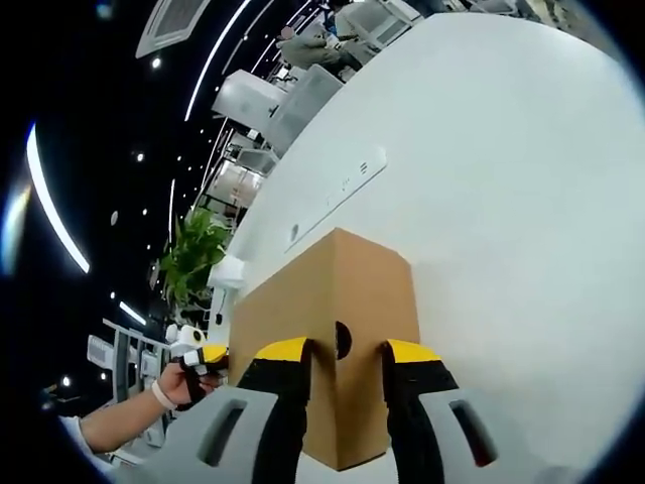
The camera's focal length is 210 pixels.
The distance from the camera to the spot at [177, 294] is 57.9 cm.
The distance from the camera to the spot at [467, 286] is 14.5 cm.
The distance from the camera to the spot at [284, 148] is 95.1 cm.
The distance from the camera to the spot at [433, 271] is 17.6 cm.
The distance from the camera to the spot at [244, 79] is 360.1 cm.
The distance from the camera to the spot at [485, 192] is 15.3 cm.
